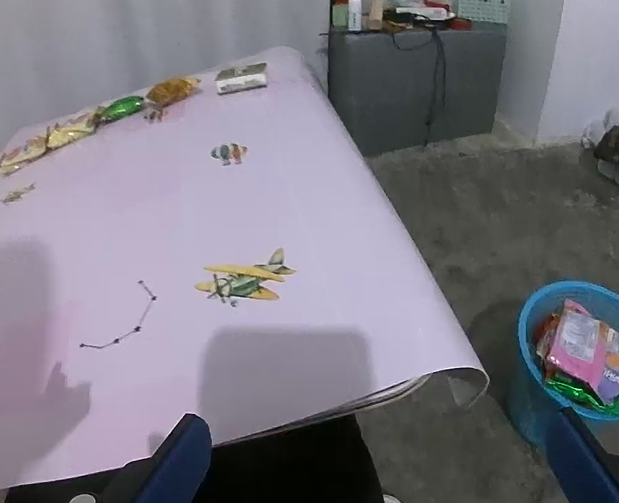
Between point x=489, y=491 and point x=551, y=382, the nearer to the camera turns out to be point x=551, y=382.
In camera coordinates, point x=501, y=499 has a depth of 20.9 inches.
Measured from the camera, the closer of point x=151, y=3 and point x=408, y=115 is point x=151, y=3.
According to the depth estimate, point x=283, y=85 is 23.0 inches from the camera.
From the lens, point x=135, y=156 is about 18.4 inches away.
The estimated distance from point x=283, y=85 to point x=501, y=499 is 28.9 inches.
